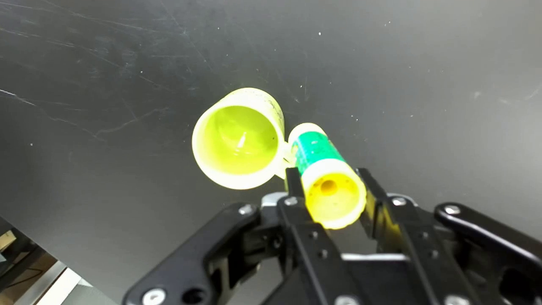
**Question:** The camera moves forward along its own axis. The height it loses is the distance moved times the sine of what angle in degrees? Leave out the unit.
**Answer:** 70

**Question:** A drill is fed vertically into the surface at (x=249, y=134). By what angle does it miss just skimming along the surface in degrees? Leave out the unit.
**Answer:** 89

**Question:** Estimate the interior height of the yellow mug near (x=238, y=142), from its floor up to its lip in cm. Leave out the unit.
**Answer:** 9.1

